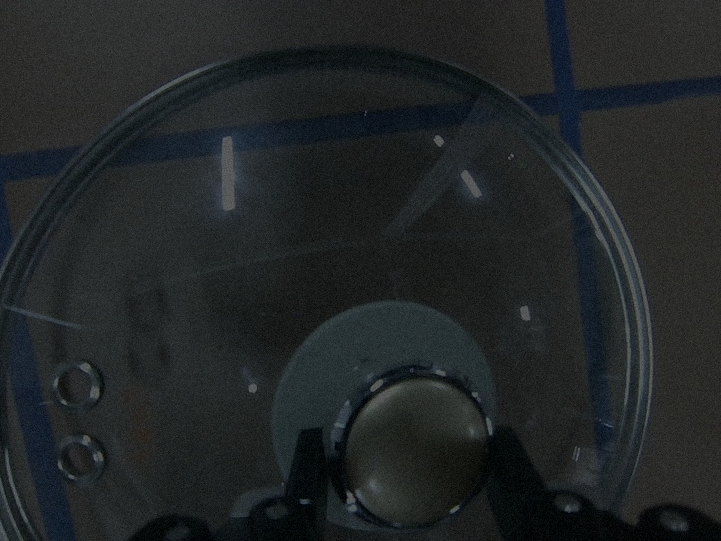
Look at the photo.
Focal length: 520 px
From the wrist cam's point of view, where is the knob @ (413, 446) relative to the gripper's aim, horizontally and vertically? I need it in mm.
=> right: 0, up: 17
